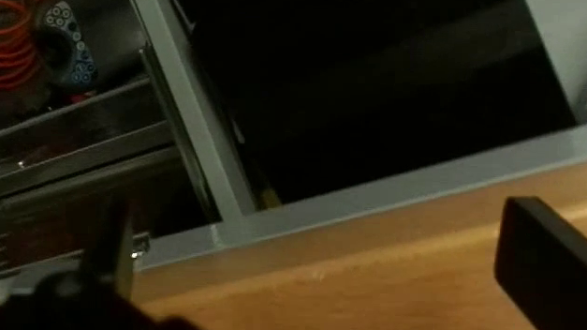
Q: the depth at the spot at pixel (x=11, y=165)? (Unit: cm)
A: Close to 57.5 centimeters.
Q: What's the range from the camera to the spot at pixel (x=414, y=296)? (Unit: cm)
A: Depth: 26.6 centimeters.
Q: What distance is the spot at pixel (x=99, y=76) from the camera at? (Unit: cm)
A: Roughly 120.7 centimeters from the viewpoint.
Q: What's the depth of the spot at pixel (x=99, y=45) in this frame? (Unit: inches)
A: Roughly 46.7 inches.
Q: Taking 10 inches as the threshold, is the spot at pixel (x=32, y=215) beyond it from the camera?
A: Yes
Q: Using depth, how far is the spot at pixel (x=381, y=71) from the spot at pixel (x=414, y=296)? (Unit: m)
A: Around 0.127 meters, point to point.
